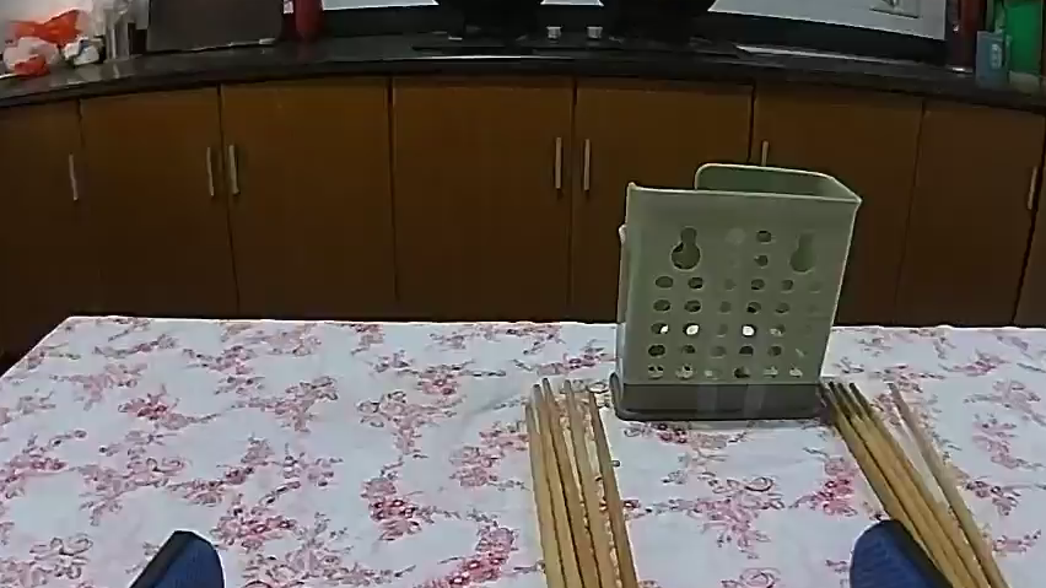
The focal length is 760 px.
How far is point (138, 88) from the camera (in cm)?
147.0
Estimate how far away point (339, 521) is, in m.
0.358
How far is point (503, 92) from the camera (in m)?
1.516
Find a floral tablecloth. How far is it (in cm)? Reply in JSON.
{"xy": [296, 503], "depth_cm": 36.9}
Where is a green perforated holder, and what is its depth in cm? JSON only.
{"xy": [728, 292], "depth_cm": 42.7}
